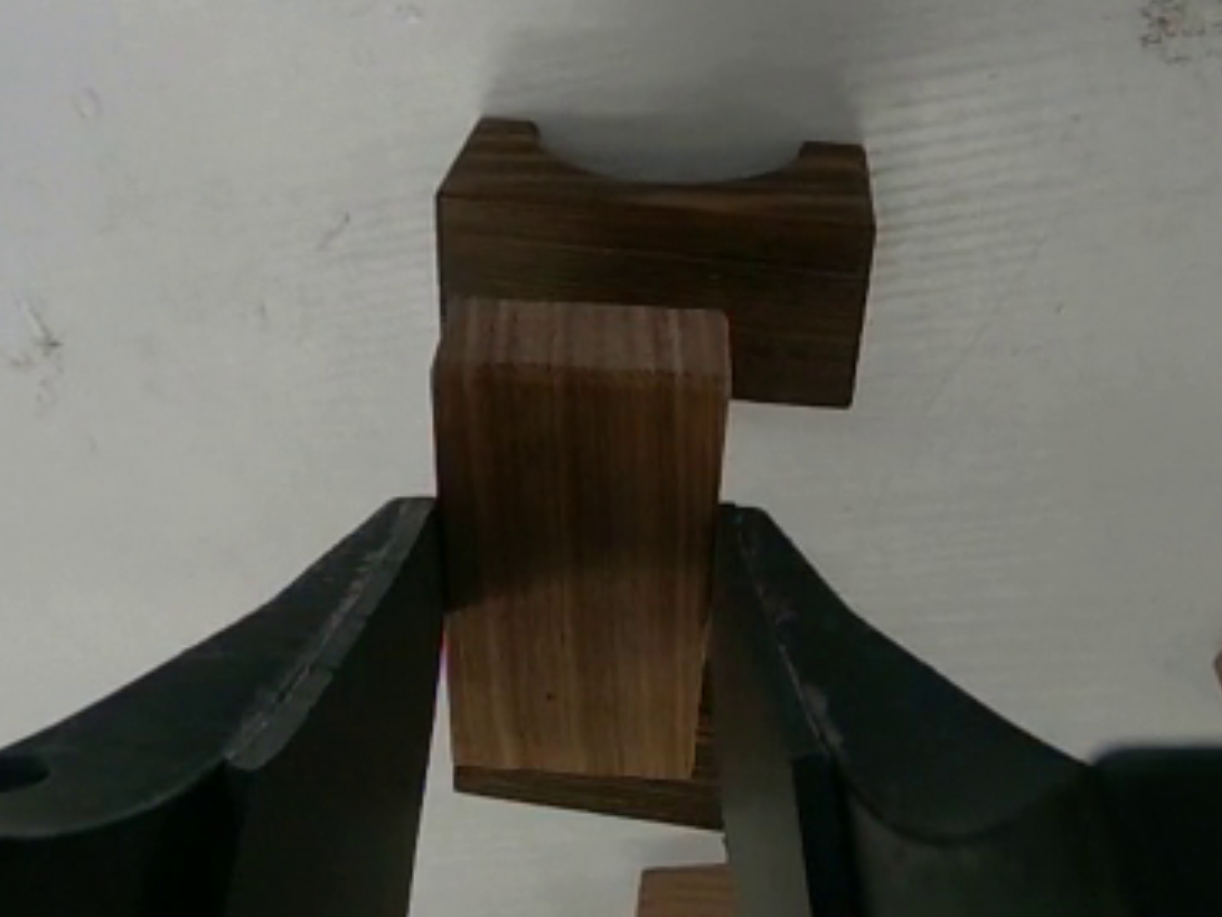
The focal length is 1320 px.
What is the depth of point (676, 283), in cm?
18.0
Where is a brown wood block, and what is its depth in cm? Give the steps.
Location: (770, 253)
Endpoints: (441, 245), (866, 278)
Size in pixels = √((866 − 441)² + (278 − 245)²) = 426 px
Physical size ≈ 5.8 cm
Depth = focal length × physical size / size in pixels = 1320 × 5.8 / 426 = 18.0 cm
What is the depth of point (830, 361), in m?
0.184
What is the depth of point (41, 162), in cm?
21.4
